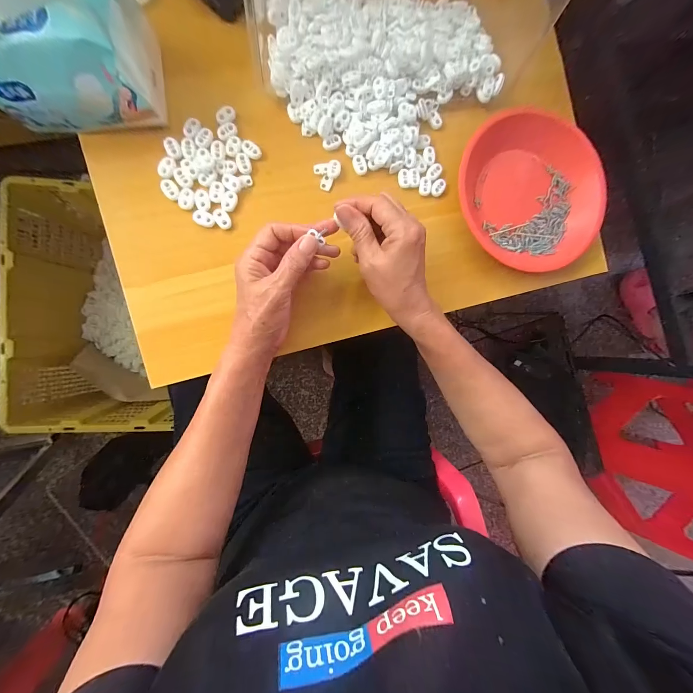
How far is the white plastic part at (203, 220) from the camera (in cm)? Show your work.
Edge pixels: (192, 214), (215, 223)
Real size ~ 2.6 cm
Size in pixels = sqrt((215 - 192)**2 + (223 - 214)**2) = 25 px
Focal length ~ 300 px
Depth = focal length * real size / size in pixels = 300 * 2.6 / 25 = 31.2 cm
